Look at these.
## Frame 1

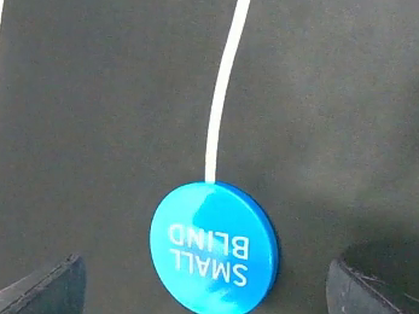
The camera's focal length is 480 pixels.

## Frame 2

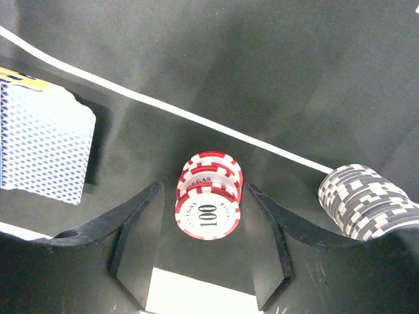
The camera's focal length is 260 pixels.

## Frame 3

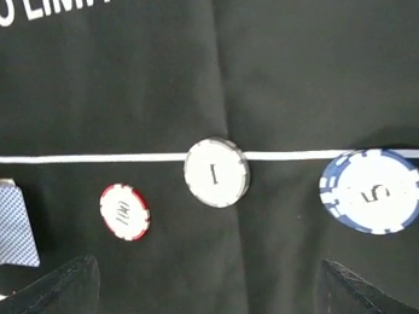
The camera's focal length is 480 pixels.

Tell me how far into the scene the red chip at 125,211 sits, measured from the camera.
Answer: 0.320 meters
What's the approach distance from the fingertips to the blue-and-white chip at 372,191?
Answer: 0.062 meters
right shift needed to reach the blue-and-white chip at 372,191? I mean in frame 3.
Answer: yep
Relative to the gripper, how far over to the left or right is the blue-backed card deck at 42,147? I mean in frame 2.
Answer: 0.088 meters left
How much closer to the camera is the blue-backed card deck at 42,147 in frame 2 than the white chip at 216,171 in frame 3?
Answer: 0.130 meters
